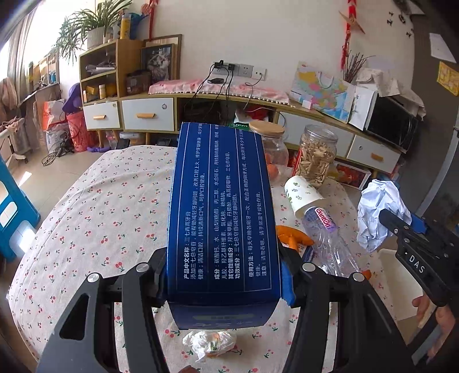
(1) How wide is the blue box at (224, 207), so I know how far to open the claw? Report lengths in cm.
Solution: 5.7 centimetres
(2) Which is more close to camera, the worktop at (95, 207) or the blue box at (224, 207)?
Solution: the blue box
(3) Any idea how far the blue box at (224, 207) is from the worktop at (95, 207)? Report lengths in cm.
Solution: 34.8 centimetres
